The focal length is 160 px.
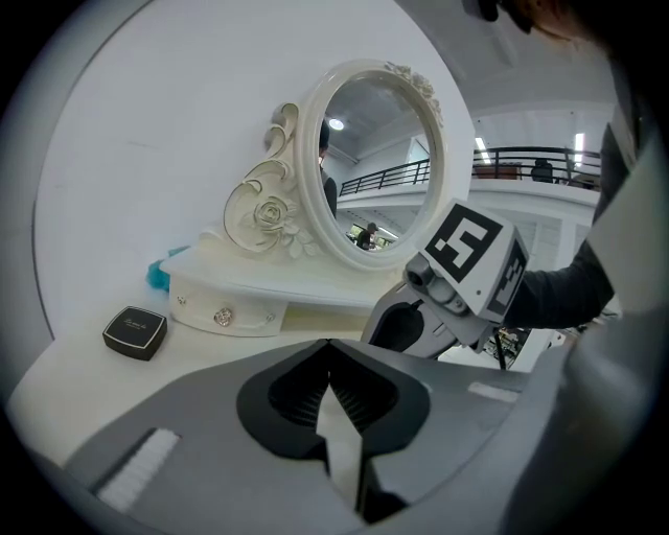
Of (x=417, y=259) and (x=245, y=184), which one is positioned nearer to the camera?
(x=417, y=259)

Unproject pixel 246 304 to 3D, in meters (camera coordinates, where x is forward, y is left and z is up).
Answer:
(0.194, 0.112, -0.051)

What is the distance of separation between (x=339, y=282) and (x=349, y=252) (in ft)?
0.273

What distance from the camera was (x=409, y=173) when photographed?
365.0 cm

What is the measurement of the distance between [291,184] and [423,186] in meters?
2.992

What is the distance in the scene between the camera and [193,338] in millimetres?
158

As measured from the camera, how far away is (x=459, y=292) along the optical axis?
0.094 meters

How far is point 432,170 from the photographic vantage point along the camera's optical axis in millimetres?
474

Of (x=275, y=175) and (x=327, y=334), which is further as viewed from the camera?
(x=327, y=334)

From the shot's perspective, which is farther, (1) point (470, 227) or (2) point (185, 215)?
(2) point (185, 215)

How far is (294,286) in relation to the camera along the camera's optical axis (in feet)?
0.820

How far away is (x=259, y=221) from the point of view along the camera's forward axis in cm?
26.5

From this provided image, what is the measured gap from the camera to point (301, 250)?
33.2cm

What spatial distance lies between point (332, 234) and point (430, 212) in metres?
0.391

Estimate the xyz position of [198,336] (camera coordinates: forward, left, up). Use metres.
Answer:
(0.163, 0.175, -0.093)

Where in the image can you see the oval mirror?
(383, 157)

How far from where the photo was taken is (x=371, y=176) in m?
4.725

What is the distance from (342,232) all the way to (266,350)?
0.896ft
